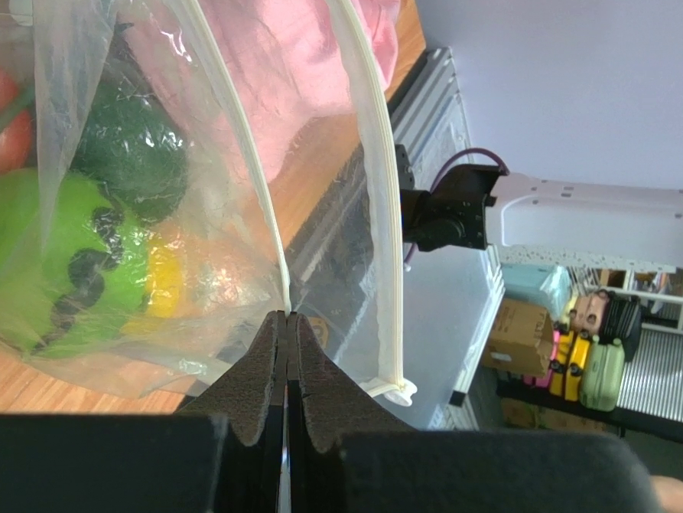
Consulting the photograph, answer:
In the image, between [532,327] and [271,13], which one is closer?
[271,13]

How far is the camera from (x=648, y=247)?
0.449 m

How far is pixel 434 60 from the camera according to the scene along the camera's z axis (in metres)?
0.744

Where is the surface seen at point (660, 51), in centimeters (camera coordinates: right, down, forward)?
(39.0, -25.2, 65.4)

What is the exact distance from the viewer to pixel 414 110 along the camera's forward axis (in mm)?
688

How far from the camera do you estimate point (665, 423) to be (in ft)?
12.951

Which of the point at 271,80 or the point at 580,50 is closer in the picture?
the point at 271,80

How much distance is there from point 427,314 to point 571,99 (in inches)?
14.78

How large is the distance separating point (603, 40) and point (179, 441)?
0.780 meters

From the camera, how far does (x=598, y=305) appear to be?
13.910ft

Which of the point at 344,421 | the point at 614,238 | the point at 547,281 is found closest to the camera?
the point at 344,421

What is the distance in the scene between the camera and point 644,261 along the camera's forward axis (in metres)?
0.458

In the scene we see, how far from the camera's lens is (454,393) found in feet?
3.115

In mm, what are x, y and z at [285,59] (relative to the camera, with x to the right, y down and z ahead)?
(-31, -107, 268)

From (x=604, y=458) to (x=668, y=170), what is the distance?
0.872 metres

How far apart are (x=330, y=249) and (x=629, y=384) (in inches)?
175.69

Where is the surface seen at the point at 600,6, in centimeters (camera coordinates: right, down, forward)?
(31.3, -30.5, 64.2)

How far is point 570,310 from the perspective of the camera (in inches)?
167.58

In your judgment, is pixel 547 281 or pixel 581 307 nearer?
pixel 547 281

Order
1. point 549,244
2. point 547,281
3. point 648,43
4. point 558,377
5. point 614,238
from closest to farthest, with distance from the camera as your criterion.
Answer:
point 614,238 → point 549,244 → point 648,43 → point 547,281 → point 558,377

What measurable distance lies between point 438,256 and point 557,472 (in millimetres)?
794

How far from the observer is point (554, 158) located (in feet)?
2.725

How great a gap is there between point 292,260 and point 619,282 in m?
4.486
